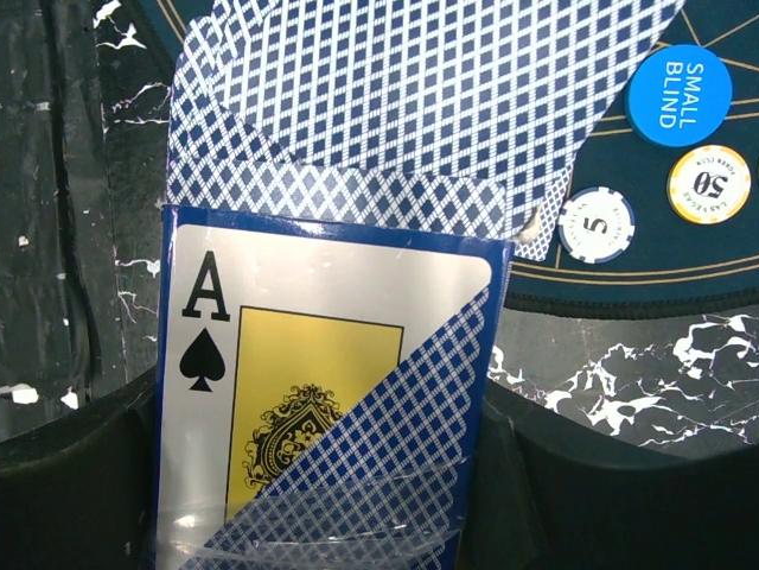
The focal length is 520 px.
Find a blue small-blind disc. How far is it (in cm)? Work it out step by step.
Location: (678, 97)
Opposite edges: (626, 96), (732, 96)
Size in the image = 732 - 626 = 106 px
Physical size ≈ 5.2 cm
Depth = focal length × physical size / size in the image = 520 × 5.2 / 106 = 25.5 cm
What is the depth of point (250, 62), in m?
0.093
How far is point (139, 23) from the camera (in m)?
0.276
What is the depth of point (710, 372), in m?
0.279
